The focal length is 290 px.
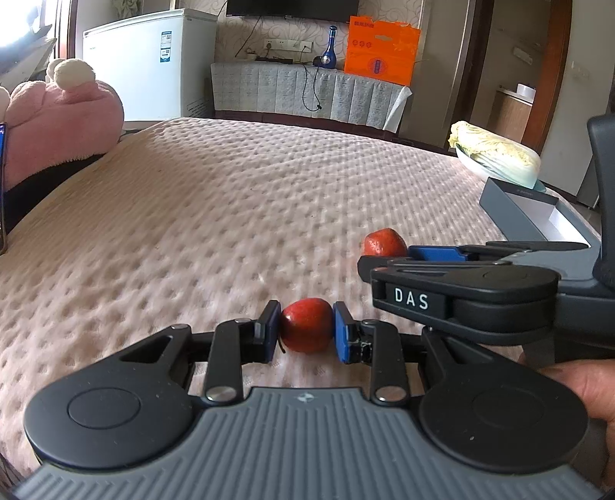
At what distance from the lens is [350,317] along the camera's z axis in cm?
12.3

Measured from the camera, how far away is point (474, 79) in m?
2.591

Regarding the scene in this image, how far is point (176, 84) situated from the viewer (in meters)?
1.368

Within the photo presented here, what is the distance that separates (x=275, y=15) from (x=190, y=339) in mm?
2172

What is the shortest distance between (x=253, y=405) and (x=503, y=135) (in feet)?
11.944

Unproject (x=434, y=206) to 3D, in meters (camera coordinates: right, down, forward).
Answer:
(0.156, -0.042, 0.324)

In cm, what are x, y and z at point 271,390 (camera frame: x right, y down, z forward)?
(-0.8, 3.5, 6.0)

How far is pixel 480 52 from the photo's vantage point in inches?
92.95

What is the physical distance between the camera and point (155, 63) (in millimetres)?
1274

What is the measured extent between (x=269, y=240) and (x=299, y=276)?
4.6cm

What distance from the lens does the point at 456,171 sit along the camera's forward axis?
44.1 cm

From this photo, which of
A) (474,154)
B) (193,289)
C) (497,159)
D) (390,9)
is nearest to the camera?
(193,289)

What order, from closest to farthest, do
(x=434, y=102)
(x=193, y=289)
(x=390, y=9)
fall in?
1. (x=193, y=289)
2. (x=390, y=9)
3. (x=434, y=102)

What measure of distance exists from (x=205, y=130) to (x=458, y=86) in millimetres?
2089

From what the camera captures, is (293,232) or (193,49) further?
(193,49)

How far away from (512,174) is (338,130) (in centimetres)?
141.6

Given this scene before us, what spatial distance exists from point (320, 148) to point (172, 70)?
4.789 ft

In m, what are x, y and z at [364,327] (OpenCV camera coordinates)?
(0.023, 0.035, 0.110)

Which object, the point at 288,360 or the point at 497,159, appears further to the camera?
the point at 497,159

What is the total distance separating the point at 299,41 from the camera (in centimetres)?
170.5

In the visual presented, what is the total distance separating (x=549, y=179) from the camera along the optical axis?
204.7 centimetres

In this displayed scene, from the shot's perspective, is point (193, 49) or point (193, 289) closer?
point (193, 289)

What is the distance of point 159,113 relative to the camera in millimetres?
1474
